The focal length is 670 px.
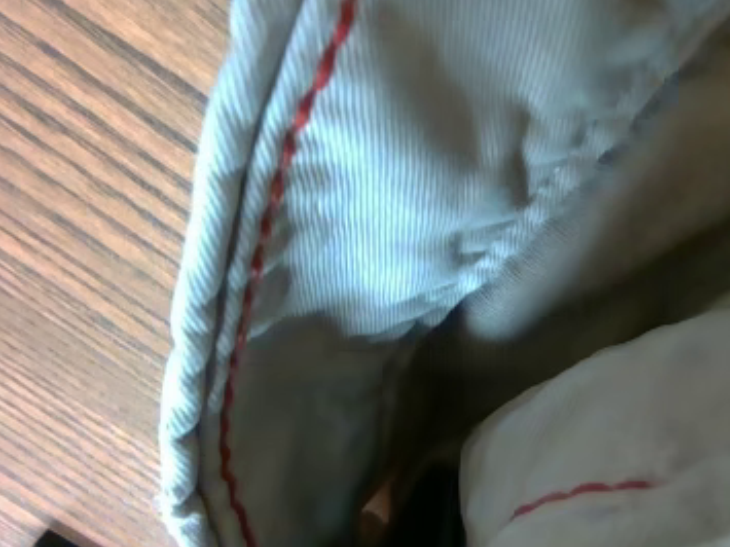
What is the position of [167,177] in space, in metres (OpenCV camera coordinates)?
(-0.032, -0.016, 0.119)

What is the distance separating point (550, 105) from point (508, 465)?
0.047m

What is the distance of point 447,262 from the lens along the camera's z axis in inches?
3.77

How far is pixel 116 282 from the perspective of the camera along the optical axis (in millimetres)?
143

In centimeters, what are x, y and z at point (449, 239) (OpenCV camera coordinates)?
(1.2, -0.5, 9.3)

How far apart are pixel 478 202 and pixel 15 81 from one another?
0.081 meters

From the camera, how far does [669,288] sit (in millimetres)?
91

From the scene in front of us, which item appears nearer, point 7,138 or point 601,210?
point 601,210

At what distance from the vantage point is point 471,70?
3.12 inches

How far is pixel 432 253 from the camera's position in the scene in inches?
3.71

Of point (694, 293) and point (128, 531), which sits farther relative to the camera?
point (128, 531)

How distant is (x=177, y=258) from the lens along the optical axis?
13.0 centimetres

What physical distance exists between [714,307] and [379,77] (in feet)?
0.186

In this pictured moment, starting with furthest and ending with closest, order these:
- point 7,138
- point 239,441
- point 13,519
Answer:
1. point 13,519
2. point 7,138
3. point 239,441

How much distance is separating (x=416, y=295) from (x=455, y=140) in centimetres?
2.6

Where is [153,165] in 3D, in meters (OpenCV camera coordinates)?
(-0.034, -0.018, 0.118)

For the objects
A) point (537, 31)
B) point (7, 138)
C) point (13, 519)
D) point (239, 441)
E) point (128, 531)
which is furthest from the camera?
point (13, 519)

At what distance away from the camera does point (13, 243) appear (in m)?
0.148

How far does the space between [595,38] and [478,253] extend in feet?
0.114

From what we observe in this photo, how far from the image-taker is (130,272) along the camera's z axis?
138 mm

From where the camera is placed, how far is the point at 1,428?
206mm

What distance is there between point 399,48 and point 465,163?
0.054 feet

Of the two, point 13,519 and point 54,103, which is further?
point 13,519
